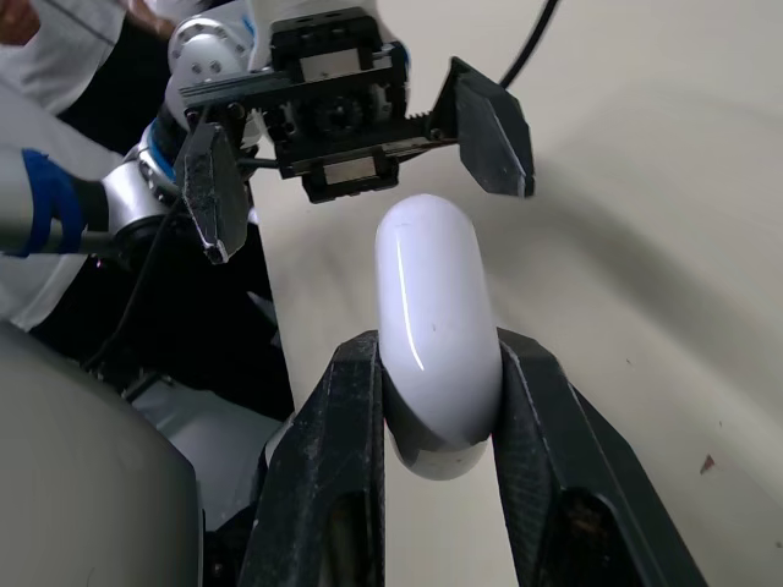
Measured across, the glossy pill-shaped earbud case comes to 1.9 cm.
The object referred to as the glossy pill-shaped earbud case is roughly 5.3 cm long.
